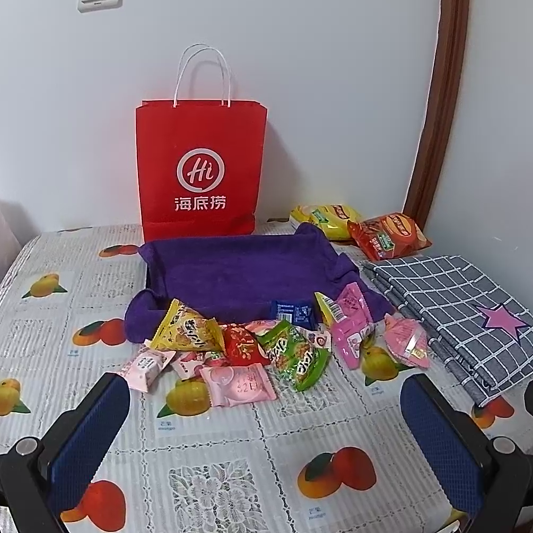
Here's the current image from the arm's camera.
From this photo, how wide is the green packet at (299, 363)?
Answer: Approx. 5.4 centimetres.
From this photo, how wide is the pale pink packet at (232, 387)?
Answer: Approx. 4.3 centimetres.
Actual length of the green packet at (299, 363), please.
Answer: Approx. 8.6 centimetres.
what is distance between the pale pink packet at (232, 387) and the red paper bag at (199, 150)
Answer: Approx. 39.3 centimetres.
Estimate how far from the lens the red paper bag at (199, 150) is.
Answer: Approx. 52.1 centimetres.
